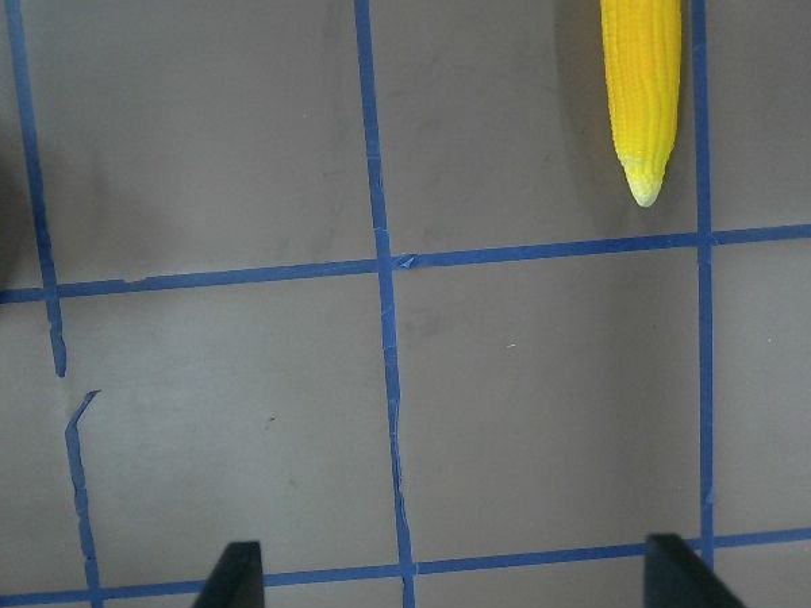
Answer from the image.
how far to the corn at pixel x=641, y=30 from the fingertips about 14.6in
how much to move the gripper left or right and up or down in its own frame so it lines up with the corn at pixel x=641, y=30 right: 5.4in, then up: 8.7in
